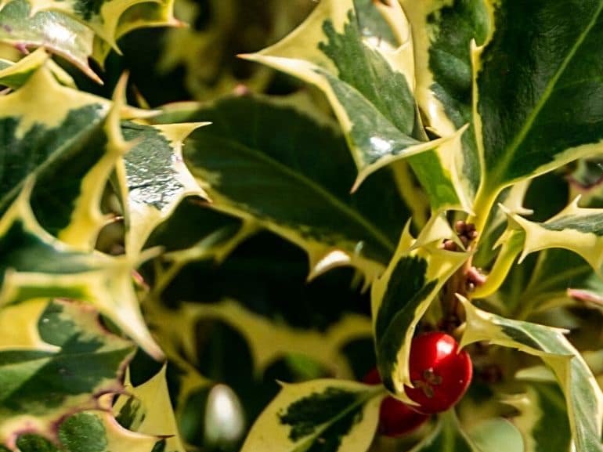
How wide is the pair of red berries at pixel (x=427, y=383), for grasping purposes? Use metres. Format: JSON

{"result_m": 0.012}

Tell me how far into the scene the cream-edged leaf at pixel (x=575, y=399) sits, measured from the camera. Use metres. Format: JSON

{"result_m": 0.199}

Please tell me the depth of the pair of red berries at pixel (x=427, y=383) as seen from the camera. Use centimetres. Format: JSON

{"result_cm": 21.8}

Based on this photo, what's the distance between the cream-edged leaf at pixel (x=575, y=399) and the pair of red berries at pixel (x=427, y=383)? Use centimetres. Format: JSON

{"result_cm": 2.7}

